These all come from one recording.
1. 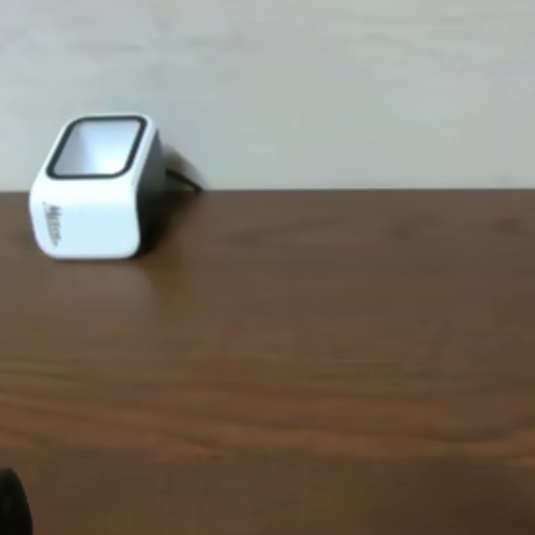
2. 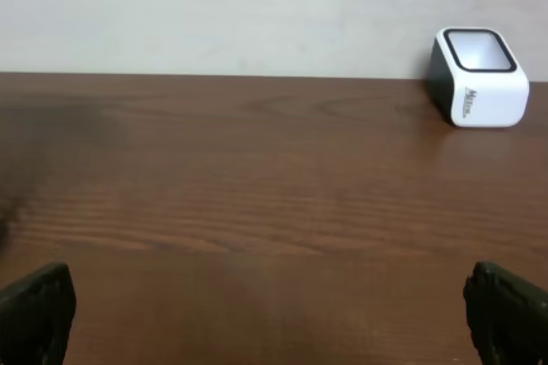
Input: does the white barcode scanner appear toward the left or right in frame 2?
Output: right
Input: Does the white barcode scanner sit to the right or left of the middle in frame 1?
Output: left
